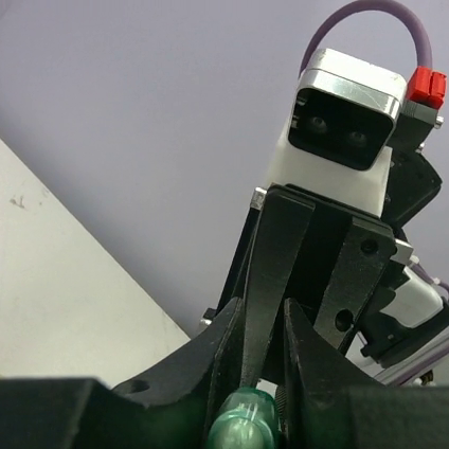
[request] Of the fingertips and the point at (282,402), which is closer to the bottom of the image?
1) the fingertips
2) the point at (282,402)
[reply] 2)
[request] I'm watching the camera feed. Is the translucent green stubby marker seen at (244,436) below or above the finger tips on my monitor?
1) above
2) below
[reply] 2)
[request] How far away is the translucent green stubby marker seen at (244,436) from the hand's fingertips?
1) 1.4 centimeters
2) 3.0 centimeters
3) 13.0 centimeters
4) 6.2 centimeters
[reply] 4)
